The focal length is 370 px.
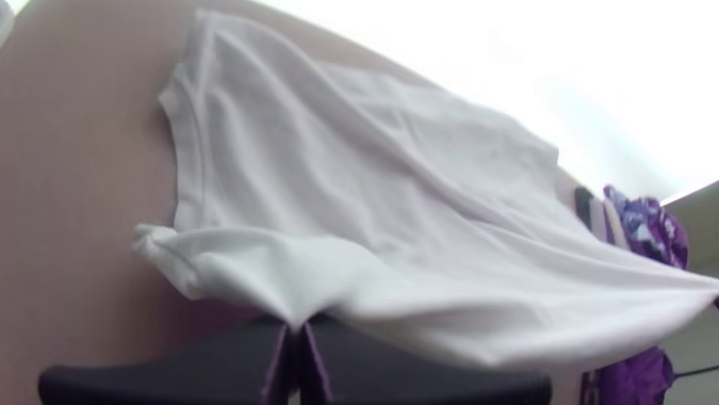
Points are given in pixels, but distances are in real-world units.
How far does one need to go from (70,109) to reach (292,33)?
0.839 ft

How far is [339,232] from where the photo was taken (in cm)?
30.5

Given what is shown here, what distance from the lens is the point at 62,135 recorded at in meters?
0.22

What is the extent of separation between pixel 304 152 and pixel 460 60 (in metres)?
0.42

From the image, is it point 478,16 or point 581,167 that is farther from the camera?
point 581,167

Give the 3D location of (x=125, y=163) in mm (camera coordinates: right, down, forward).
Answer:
(-182, -33, 246)

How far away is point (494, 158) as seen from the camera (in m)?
0.50

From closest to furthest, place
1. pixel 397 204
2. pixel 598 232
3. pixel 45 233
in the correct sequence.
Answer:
pixel 45 233 < pixel 397 204 < pixel 598 232

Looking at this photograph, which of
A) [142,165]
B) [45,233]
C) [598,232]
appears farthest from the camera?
[598,232]

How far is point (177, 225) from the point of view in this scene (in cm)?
25.2

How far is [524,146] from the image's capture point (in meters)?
0.56

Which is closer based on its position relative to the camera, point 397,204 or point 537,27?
point 397,204

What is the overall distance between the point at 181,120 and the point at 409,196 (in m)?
0.23

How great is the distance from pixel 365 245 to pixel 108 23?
33.7cm

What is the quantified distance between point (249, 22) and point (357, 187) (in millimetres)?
186

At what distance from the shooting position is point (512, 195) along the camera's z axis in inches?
19.09

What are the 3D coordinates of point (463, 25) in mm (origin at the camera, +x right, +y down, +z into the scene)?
(179, -284, 531)

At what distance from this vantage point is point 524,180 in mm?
526

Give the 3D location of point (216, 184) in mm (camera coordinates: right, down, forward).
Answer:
(-110, -14, 269)

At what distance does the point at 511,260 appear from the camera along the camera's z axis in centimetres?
39.8

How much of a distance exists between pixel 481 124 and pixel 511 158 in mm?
75

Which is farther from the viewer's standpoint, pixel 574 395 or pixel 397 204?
pixel 574 395

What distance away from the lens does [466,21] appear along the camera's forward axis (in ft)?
1.72
